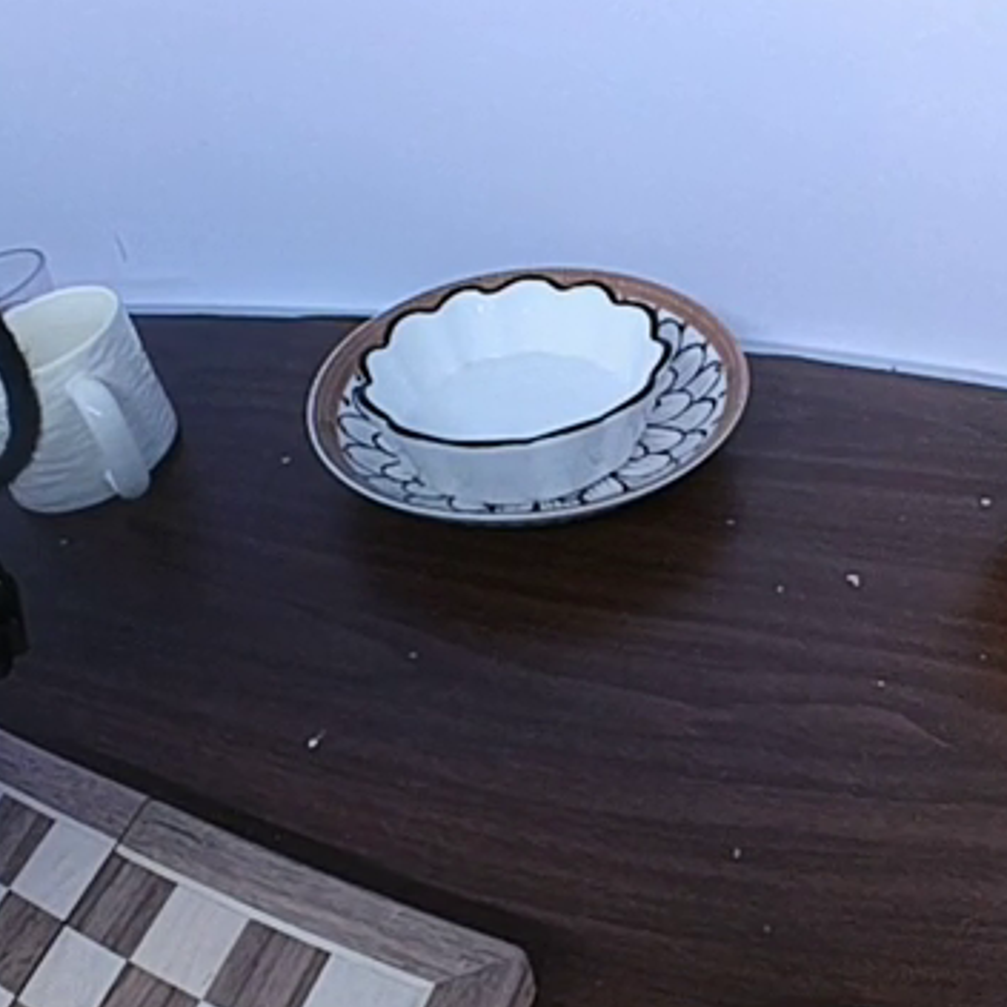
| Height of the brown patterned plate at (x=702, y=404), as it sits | 3.9 cm |
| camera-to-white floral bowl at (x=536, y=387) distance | 47.1 cm |
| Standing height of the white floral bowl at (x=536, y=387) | 5.7 cm |
